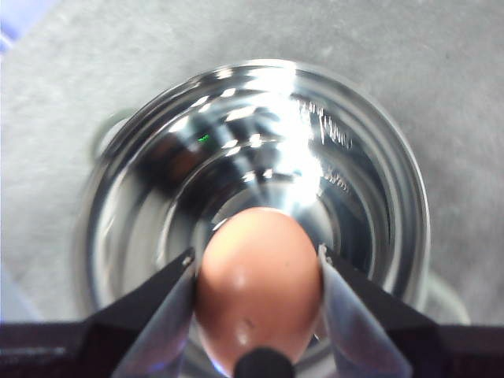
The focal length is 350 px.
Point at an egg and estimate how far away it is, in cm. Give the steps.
Pixel: (260, 279)
Endpoints: (195, 301), (321, 275)
Size in pixels = sqrt((321 - 195)**2 + (301 - 275)**2) = 129 px
Real size ~ 4.2 cm
Depth = focal length * real size / size in pixels = 350 * 4.2 / 129 = 11.4 cm
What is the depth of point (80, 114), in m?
0.50
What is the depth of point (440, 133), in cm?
35.8
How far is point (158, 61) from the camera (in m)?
0.50
